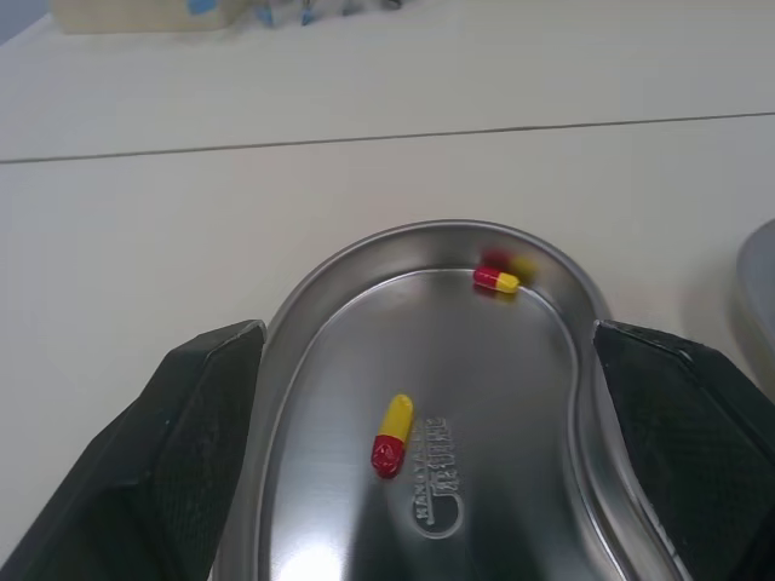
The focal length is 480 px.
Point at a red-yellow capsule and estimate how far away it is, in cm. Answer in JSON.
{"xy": [391, 438], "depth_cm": 14.9}
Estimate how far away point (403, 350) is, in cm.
17.4
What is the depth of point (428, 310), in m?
0.183
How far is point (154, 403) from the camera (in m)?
0.065
